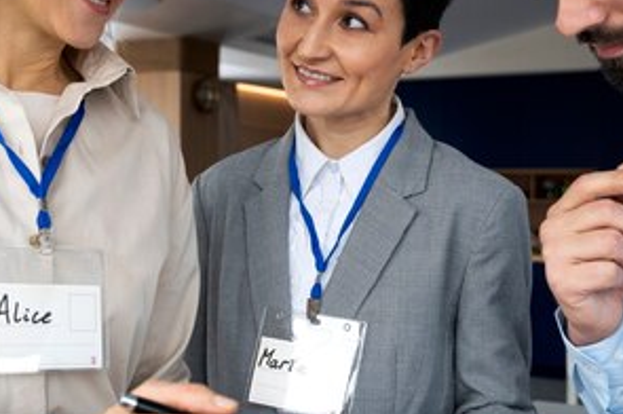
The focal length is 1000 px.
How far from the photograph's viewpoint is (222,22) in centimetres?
789

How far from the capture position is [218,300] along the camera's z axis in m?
1.98

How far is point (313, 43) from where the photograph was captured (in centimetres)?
202

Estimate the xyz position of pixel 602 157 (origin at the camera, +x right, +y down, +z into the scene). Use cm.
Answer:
(332, -57, 1149)

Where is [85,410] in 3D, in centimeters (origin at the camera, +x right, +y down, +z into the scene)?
(-29, 26, 125)

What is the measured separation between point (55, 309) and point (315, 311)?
752mm

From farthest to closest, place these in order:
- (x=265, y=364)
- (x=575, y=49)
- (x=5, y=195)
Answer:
(x=575, y=49) > (x=265, y=364) > (x=5, y=195)

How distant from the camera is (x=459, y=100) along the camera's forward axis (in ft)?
40.0

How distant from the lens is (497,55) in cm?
1200

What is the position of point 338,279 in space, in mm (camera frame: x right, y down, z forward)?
(51, 138, 1890)

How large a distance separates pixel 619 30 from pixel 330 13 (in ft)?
2.73

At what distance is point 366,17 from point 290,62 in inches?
7.2

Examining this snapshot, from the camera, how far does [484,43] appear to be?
12.0m

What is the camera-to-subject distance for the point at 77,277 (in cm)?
124

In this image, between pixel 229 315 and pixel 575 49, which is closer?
pixel 229 315

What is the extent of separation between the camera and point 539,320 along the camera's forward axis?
457 inches

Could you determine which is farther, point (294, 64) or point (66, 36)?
point (294, 64)

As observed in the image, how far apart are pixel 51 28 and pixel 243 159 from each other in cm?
91

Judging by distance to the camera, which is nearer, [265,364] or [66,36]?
[66,36]

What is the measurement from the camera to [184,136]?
8405mm

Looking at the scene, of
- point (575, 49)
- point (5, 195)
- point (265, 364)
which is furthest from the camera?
point (575, 49)

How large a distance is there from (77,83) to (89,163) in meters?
0.12

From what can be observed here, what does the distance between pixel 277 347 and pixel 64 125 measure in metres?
0.71
